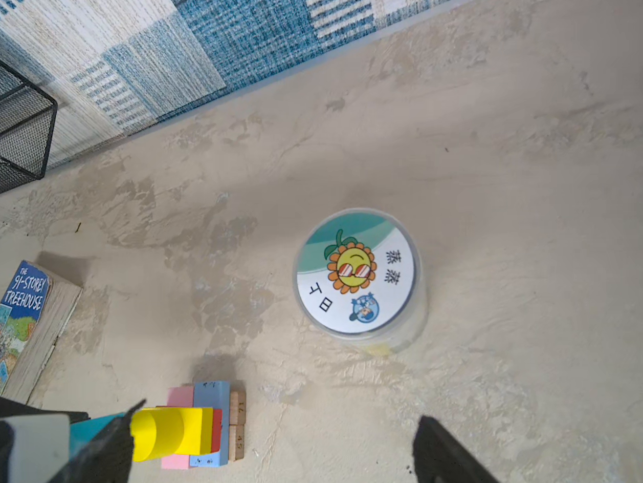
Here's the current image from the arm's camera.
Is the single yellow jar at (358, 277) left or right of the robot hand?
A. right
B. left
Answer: A
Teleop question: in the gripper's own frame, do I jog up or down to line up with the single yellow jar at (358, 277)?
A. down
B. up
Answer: A
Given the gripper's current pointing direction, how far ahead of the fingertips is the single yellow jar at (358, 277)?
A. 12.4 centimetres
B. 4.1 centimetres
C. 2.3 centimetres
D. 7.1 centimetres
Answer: A
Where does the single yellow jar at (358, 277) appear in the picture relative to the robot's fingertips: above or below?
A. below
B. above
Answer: B
